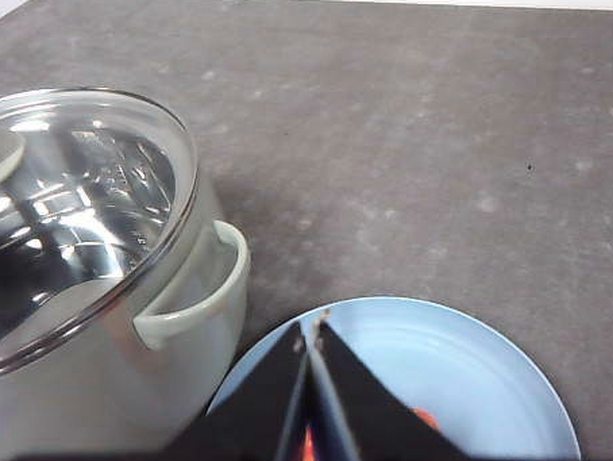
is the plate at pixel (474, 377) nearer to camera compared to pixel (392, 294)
Yes
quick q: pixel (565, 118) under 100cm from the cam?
Yes
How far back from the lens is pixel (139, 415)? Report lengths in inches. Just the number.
12.4
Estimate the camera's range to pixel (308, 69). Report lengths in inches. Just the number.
26.4
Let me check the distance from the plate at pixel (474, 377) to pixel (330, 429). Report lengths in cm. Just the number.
29.1
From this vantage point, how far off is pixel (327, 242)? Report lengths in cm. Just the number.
47.3
